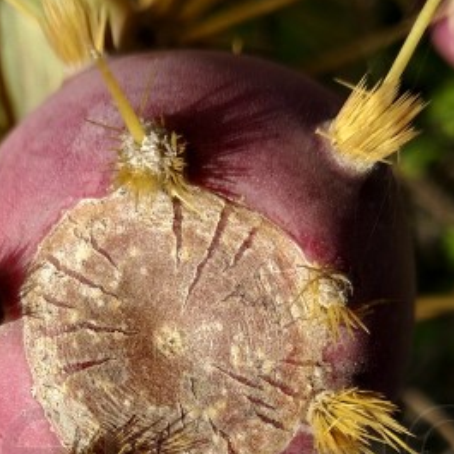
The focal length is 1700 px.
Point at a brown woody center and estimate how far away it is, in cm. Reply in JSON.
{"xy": [175, 333], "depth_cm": 15.9}
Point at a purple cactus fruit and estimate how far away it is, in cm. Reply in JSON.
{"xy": [179, 302], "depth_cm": 15.9}
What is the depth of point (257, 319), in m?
0.159
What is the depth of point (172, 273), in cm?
15.9
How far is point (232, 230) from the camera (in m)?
0.160
